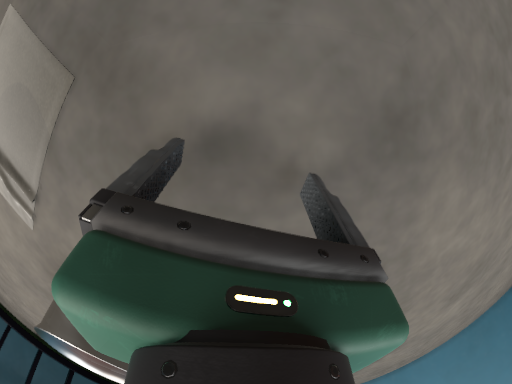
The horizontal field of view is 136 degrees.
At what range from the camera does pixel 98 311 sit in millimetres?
34

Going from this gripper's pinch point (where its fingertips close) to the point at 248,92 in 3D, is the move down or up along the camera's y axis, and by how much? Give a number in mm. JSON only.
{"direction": "up", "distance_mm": 67}

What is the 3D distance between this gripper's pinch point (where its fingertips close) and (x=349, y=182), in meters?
0.119

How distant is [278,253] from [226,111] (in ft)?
0.500

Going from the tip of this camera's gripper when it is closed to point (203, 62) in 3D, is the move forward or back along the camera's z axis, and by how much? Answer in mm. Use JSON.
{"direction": "back", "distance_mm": 23}

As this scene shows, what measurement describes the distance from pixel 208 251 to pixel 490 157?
44.5 centimetres

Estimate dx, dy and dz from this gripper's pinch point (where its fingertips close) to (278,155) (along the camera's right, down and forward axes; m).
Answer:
(0.031, -0.015, 0.022)

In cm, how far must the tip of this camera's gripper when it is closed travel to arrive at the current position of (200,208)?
8.1

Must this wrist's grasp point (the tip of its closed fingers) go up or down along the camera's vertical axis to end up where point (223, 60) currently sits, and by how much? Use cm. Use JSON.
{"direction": "up", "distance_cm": 9.3}

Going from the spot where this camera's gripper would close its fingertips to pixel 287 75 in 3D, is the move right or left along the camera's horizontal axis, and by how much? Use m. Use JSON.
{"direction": "right", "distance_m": 0.037}

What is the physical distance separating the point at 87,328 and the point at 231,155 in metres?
0.185

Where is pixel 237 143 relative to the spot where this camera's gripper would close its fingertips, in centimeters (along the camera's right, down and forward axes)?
(-0.8, -2.5, 1.5)

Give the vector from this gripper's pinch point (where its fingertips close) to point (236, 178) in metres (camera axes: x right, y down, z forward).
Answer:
(-0.010, 0.007, 0.033)

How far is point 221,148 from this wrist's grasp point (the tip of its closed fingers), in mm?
36

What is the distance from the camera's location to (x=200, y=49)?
6.13 inches

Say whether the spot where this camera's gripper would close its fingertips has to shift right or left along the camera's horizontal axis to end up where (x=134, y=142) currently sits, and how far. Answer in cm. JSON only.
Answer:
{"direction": "left", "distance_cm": 11.5}

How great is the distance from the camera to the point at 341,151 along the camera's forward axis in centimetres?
20.6

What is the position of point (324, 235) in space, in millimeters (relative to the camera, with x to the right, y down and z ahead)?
(45, 29, 135)

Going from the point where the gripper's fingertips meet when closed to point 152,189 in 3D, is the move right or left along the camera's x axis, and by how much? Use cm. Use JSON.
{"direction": "left", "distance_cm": 5.0}

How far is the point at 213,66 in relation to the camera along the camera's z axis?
164 mm
